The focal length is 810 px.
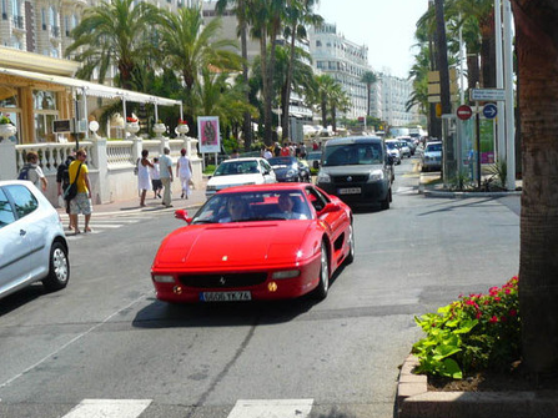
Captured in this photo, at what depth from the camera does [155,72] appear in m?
49.5

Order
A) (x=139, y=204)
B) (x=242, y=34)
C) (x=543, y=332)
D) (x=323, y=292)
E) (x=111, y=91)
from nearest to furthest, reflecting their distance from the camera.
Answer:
(x=543, y=332) → (x=323, y=292) → (x=139, y=204) → (x=111, y=91) → (x=242, y=34)

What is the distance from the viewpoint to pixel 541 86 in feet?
17.9

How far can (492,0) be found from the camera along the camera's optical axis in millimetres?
35654

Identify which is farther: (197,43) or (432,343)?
(197,43)

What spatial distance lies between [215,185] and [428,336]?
18.4 metres

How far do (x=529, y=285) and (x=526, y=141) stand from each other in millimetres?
973

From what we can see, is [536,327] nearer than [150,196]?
Yes

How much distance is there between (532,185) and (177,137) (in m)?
37.7

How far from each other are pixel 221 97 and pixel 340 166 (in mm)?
28849

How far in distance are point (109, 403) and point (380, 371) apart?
2.13 metres

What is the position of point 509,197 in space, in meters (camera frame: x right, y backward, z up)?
(6.65, -23.53, 0.33)

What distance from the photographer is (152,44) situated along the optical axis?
46.3 metres

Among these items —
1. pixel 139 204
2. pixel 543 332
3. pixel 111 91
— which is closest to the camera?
pixel 543 332

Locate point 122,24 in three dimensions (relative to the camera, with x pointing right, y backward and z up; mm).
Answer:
(-8462, -43640, 10020)

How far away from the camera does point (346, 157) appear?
888 inches

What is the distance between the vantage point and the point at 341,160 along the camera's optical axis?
22564 mm

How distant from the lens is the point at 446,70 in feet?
103

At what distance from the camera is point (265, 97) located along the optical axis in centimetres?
5708

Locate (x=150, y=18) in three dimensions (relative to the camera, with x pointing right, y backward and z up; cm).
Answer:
(-713, -4467, 1059)

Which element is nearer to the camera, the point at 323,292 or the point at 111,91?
the point at 323,292

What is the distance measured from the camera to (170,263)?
8.62 metres

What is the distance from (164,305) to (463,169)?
756 inches
